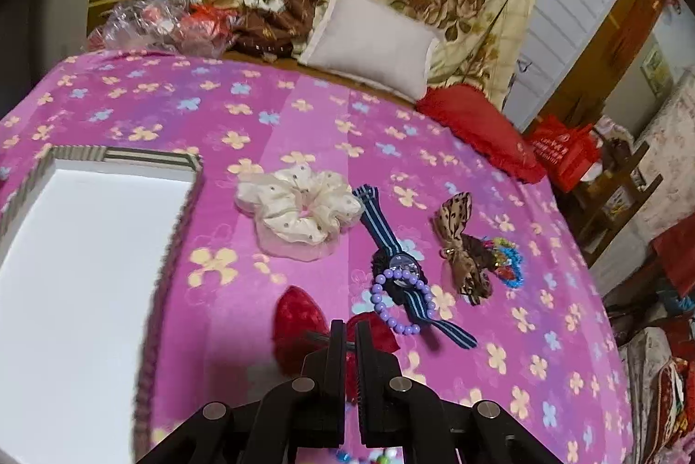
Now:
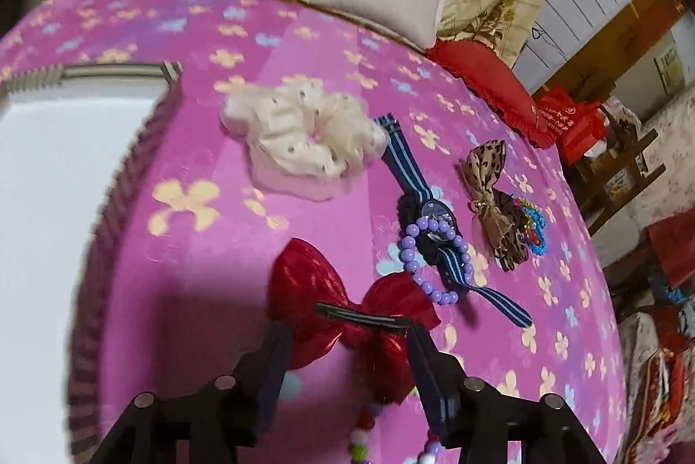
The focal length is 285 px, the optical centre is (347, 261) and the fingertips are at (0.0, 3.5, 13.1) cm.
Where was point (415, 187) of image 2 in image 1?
[386, 244]
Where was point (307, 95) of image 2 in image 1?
[298, 177]
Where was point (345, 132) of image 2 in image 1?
[325, 209]
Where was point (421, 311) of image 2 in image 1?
[383, 340]
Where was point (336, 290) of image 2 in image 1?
[320, 322]
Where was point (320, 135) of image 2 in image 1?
[308, 210]
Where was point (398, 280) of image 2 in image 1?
[367, 317]
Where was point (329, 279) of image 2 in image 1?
[315, 315]
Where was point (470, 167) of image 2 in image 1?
[440, 219]
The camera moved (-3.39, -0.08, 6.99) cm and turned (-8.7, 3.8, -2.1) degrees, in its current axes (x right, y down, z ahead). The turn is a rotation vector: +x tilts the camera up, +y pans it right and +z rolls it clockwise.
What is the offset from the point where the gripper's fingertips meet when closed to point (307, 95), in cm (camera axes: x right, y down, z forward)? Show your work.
In image 1: (298, 177)
Lens distortion: too large to triangulate
Depth ≈ 19.2 cm
Right of the camera ≈ -3.1 cm
Down from the camera ≈ -12.9 cm
From the fingertips = (right, down, depth) - fingertips = (-3.1, -12.9, 19.2) - (0.0, 3.5, 13.1) = (-3.1, -16.4, 6.1) cm
Is that point where the fingertips would close? no
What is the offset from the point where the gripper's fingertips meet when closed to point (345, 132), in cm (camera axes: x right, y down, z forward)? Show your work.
In image 1: (325, 209)
Lens distortion: small
Without the rotation = (325, 209) rotated by (8.7, -3.8, 2.1) degrees = (307, 161)
Disparity in x = 307 - 345 = -38 px
Pixels from centre = 307 - 347 = -40 px
Depth = (focal length * move right - pixels from centre * move ahead) / disparity = (285 * (-3.39) - (-40) * 6.99) / (-38) = (-966.15 - (-279.6)) / (-38) = -686.55 / (-38) = 18.1 cm
Right of the camera ≈ -0.1 cm
Down from the camera ≈ -8.9 cm
From the fingertips = (right, down, depth) - fingertips = (-0.1, -8.9, 18.1) - (0.0, 3.5, 13.1) = (-0.1, -12.4, 5.0) cm
Is that point where the fingertips would close? no
